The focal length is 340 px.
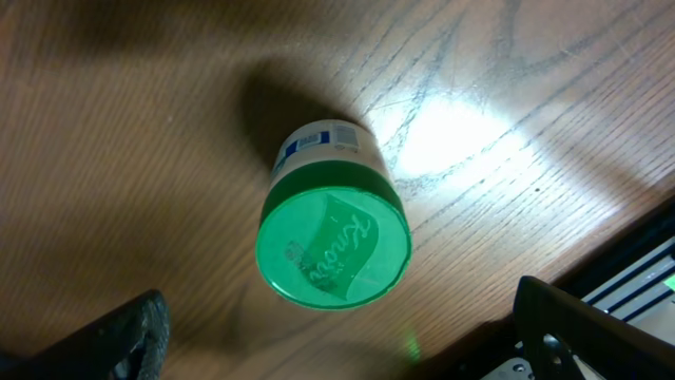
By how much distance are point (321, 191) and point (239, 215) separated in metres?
0.120

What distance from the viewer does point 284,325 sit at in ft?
0.927

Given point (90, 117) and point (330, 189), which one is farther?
point (90, 117)

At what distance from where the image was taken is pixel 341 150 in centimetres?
15.4

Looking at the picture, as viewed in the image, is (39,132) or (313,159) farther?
(39,132)

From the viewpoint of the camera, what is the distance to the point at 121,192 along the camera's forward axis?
219mm

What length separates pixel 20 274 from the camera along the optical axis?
0.249m

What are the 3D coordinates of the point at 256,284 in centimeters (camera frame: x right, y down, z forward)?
(-5.9, 7.3, 26.0)

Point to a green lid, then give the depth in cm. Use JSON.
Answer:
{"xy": [332, 248], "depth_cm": 13.8}

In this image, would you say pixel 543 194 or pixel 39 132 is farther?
pixel 543 194

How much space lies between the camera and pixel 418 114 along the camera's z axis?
0.201 meters

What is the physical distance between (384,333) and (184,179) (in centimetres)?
20.2

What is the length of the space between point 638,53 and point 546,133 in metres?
0.059

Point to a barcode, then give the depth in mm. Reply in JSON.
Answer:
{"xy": [346, 134], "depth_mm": 171}

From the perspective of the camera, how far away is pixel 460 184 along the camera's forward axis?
223 millimetres

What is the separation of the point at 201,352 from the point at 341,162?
0.809 feet

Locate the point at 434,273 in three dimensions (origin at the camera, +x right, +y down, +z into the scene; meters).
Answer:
(0.076, 0.065, 0.259)

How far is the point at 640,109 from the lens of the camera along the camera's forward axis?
20.2 cm

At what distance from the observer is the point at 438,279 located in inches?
10.33
